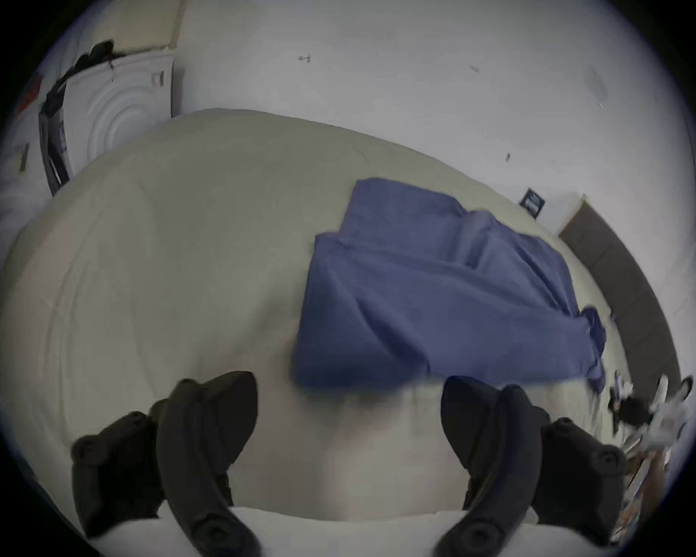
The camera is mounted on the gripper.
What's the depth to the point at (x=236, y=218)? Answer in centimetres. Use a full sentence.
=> The depth at the point at (x=236, y=218) is 20 cm.
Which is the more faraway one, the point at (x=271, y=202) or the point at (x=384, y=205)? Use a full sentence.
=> Between the point at (x=271, y=202) and the point at (x=384, y=205), the more distant from the lens is the point at (x=384, y=205).
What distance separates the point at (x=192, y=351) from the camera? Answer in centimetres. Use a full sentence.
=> The point at (x=192, y=351) lies at roughly 11 cm from the camera.
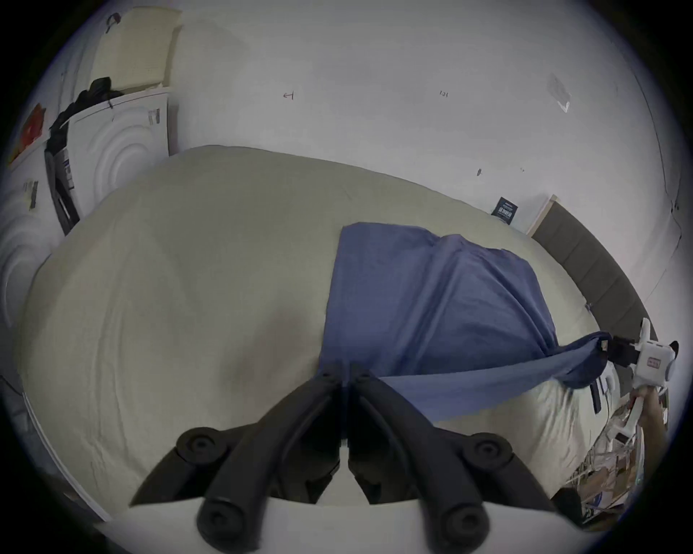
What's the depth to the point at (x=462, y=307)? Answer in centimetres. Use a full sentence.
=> The depth at the point at (x=462, y=307) is 32 cm.
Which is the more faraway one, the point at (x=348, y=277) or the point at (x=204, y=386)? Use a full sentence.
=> Between the point at (x=348, y=277) and the point at (x=204, y=386), the more distant from the lens is the point at (x=348, y=277).
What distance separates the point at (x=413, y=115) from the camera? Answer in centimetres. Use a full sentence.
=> The point at (x=413, y=115) lies at roughly 68 cm from the camera.
